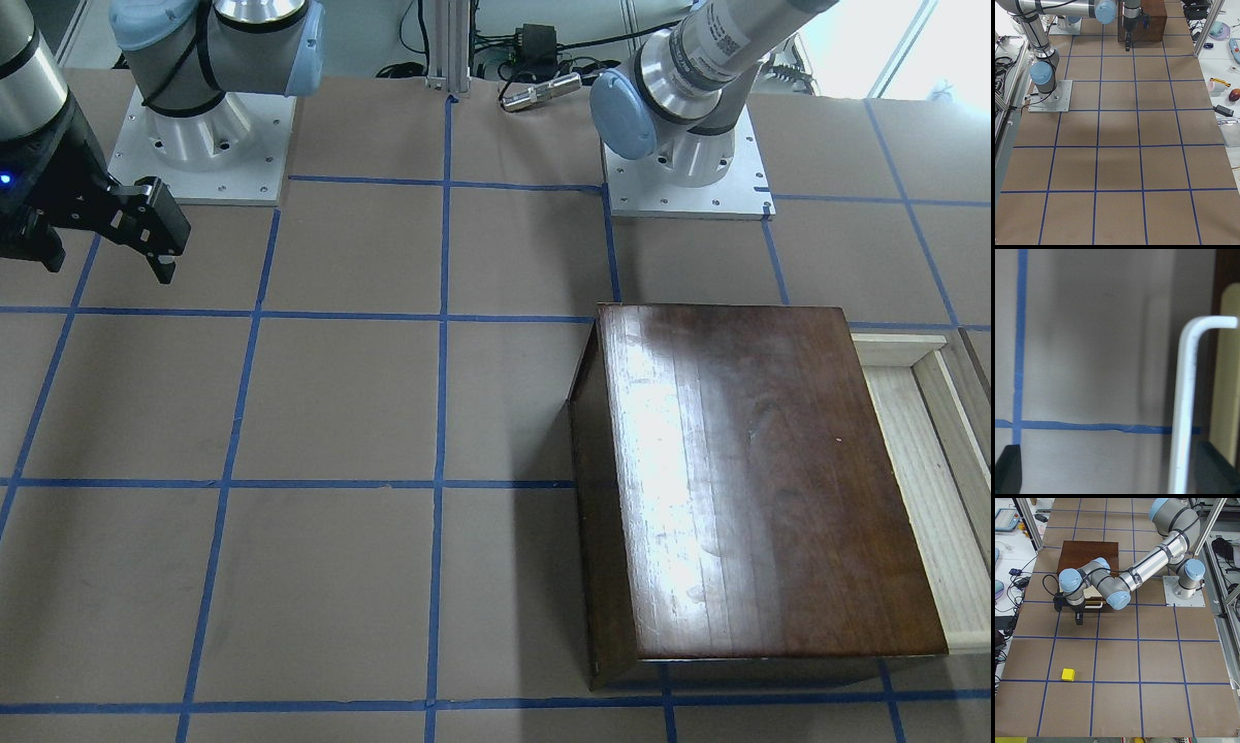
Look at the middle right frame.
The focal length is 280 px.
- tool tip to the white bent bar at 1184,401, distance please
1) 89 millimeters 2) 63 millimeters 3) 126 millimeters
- 2)
